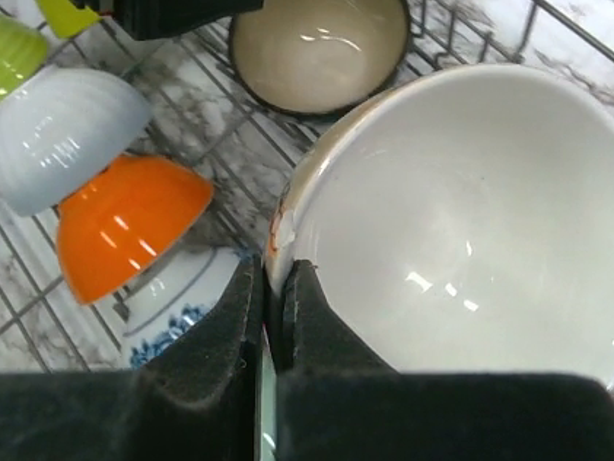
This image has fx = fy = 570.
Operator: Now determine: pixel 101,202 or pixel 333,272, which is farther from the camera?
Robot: Pixel 101,202
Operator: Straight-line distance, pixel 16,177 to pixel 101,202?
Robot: 61 mm
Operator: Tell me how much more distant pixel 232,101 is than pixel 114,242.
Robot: 151 mm
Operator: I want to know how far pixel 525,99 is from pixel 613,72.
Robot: 346 mm
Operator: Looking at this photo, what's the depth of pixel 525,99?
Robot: 152 mm
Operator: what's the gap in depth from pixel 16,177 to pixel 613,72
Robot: 74 mm
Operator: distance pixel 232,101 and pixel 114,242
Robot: 199 mm
